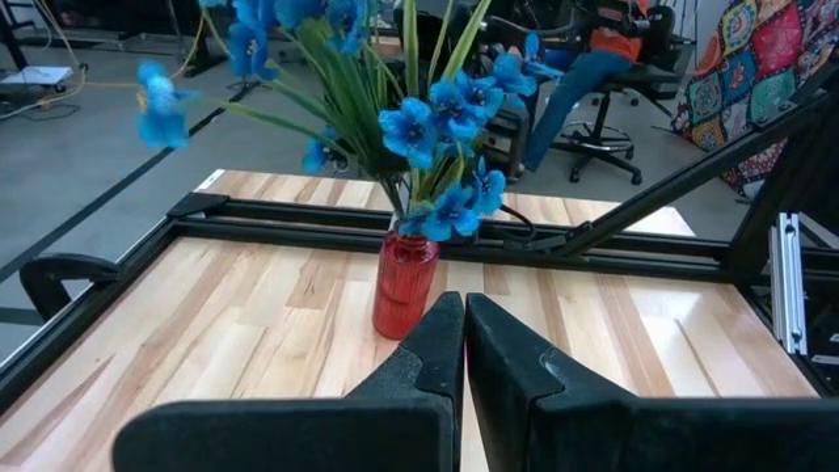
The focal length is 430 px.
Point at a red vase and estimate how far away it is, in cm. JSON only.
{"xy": [404, 283], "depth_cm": 39.5}
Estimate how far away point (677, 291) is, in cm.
51.3
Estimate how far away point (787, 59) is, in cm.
222.0
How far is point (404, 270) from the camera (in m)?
0.386
